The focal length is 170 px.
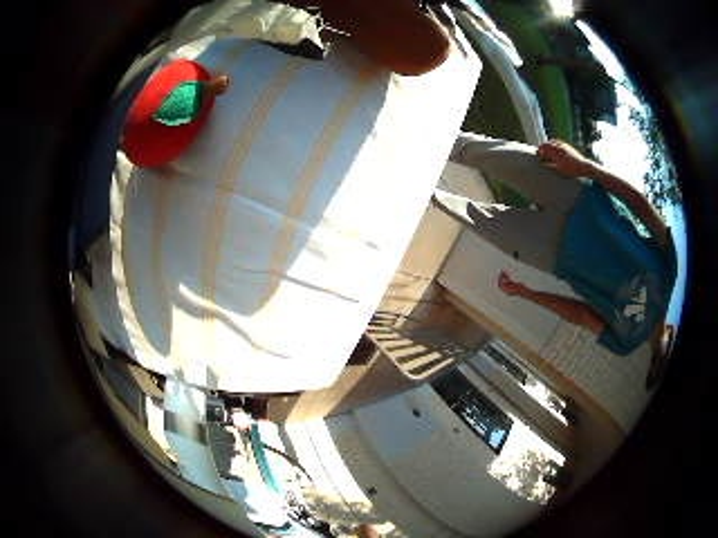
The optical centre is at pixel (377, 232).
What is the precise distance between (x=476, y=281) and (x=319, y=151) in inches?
61.25

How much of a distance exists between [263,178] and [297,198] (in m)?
0.034

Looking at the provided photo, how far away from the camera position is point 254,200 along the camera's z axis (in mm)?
120

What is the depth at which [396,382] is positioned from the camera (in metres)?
2.342

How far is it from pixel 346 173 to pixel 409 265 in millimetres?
1260

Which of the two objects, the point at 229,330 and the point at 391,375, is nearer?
the point at 229,330

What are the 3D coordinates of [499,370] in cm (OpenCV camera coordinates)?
(426.0, 420.6, 396.0)

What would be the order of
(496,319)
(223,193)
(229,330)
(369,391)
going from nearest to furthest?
(223,193) → (229,330) → (496,319) → (369,391)

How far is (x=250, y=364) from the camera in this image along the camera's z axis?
0.166 meters

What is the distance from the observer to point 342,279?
0.194 metres

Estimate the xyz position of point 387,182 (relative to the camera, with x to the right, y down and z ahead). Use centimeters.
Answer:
(1.5, -7.1, 17.8)

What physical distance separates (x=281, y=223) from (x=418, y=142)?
176mm

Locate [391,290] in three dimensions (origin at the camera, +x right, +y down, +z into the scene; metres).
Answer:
(0.145, 0.354, 1.354)

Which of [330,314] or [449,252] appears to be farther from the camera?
[449,252]

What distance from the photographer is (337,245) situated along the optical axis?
17.6 cm

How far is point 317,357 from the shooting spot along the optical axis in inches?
8.71

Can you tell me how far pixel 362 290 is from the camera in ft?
0.708

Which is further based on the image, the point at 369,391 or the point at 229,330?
the point at 369,391

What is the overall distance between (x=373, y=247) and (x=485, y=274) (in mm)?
1442

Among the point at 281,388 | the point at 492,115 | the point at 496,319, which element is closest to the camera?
the point at 281,388

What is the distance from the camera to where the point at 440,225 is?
1.367 metres

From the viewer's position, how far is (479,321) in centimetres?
132.8

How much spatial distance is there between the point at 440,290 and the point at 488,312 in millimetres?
631
